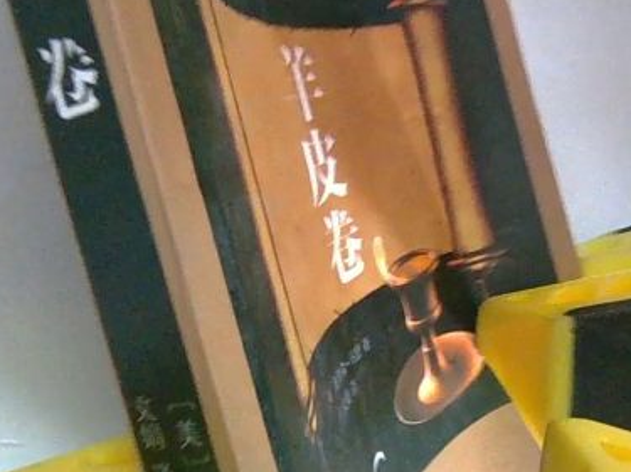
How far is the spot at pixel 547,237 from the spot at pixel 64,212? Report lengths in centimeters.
12 centimeters
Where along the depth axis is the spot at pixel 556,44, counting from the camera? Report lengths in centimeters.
20 centimeters
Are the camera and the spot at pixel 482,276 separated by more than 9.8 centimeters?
Yes
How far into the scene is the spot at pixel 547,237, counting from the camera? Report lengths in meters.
0.17 meters
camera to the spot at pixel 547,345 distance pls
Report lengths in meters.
0.13 meters
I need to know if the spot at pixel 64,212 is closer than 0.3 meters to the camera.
Yes
